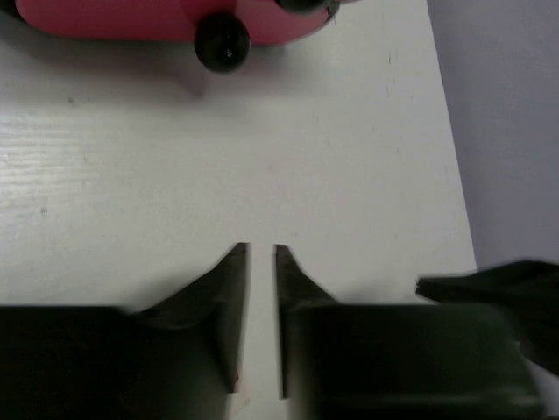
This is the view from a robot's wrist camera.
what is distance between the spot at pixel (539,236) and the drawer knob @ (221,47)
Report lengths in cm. 54.7 centimeters
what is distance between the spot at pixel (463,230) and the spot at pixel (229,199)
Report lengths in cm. 43.9 centimeters
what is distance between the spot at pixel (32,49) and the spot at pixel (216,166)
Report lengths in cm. 10.6 centimeters
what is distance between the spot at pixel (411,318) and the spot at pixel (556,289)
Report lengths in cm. 19.5 centimeters
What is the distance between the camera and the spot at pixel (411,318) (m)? 0.033 meters
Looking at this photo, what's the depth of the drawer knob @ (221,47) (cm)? 17.8 centimeters
